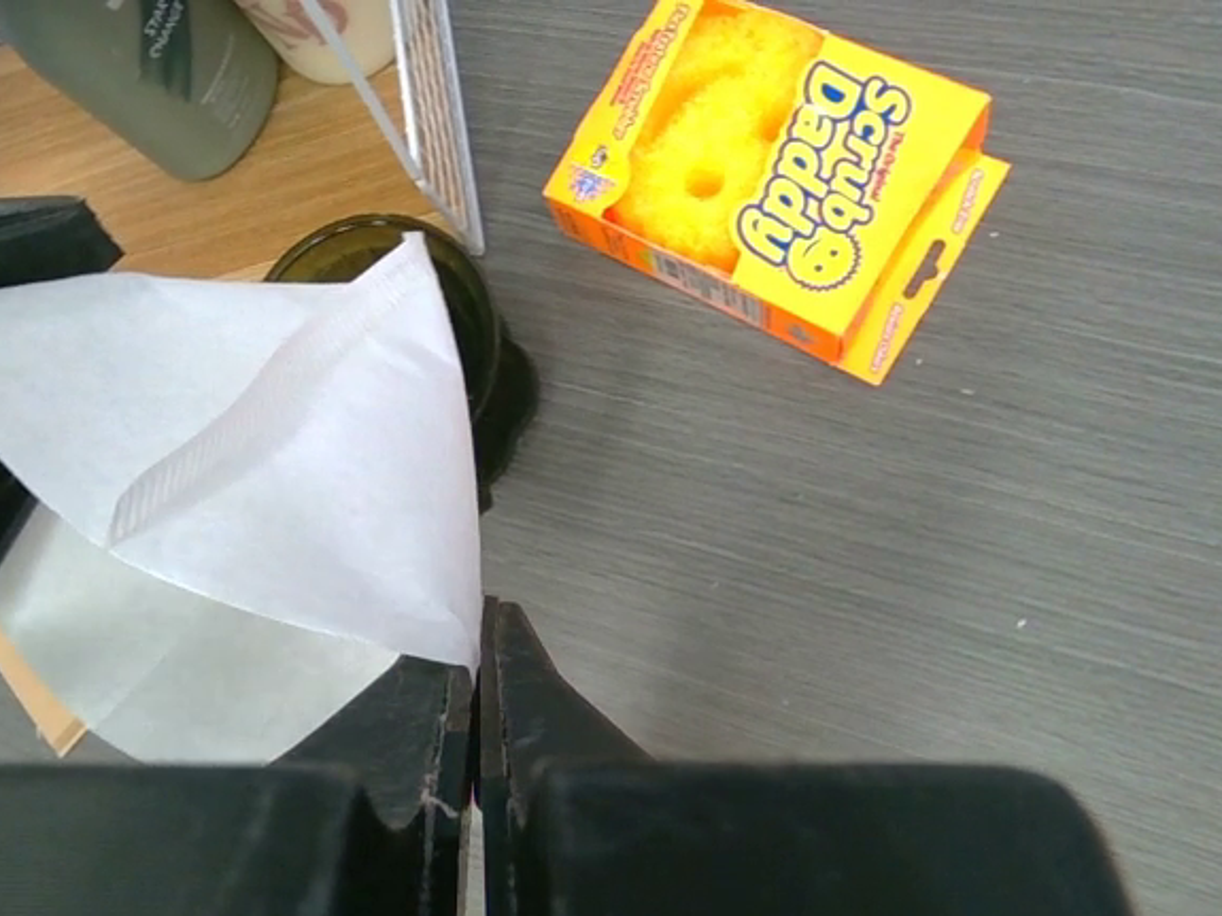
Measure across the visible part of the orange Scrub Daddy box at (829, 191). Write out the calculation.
Real span ≈ 15.6 cm
Edges: (609, 83), (958, 254)
Apparent span = √((958 - 609)² + (254 - 83)²) = 389 px
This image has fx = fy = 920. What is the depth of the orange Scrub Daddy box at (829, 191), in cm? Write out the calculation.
Depth = focal length × real span / apparent span = 920 × 15.6 / 389 = 36.9 cm
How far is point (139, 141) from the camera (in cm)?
41.7
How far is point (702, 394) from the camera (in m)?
0.388
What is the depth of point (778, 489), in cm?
37.5
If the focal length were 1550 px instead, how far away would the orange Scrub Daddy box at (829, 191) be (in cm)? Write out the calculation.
Depth = focal length × real span / apparent span = 1550 × 15.6 / 389 = 62.2 cm
